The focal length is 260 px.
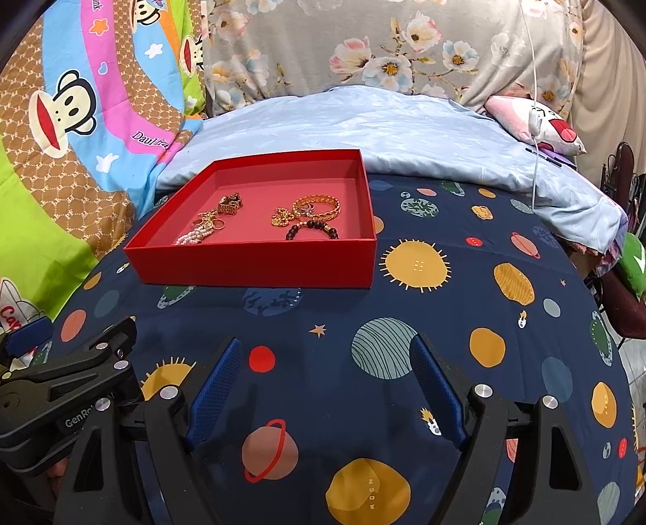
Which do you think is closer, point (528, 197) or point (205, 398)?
point (205, 398)

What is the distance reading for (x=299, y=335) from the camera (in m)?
0.184

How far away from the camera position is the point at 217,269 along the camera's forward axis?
21.1 cm

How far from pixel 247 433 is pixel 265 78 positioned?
4.094 feet

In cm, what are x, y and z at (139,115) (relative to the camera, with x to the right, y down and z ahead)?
(-48.8, -39.7, 46.9)

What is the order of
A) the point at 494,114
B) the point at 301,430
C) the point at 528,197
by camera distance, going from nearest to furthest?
the point at 301,430 < the point at 528,197 < the point at 494,114

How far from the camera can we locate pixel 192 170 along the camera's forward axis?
15.98 inches

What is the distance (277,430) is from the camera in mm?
132

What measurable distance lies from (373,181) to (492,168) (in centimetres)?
23.5

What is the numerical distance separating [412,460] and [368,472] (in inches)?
1.05

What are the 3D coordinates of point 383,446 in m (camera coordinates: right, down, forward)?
(0.035, 0.108, 0.120)

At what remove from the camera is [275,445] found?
0.408 feet

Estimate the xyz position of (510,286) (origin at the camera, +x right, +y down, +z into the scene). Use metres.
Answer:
(0.185, 0.022, 0.205)

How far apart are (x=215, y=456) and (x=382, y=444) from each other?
0.103 meters

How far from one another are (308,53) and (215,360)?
1.196m

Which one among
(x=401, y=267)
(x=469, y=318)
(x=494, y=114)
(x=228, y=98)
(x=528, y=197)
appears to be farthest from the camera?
(x=228, y=98)

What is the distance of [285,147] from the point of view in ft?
1.449

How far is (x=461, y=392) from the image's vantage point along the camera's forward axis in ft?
0.211

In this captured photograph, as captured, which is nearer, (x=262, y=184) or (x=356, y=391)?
(x=356, y=391)

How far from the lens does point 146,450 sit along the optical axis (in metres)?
0.110

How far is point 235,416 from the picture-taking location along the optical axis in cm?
13.8

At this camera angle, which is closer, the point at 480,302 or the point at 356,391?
the point at 356,391
